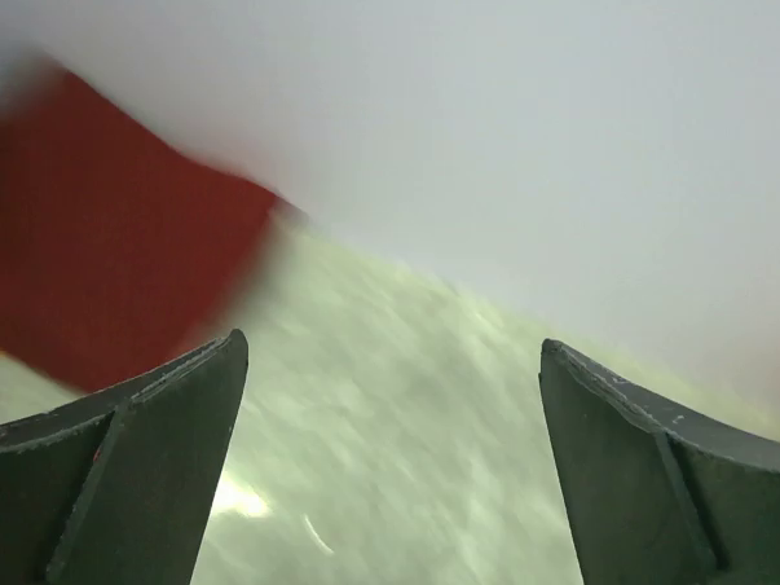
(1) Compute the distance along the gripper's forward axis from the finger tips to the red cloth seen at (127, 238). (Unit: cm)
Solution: 22.5 cm
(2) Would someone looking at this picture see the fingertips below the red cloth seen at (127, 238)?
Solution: yes
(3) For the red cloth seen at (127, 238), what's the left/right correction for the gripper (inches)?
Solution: 9.6 in left
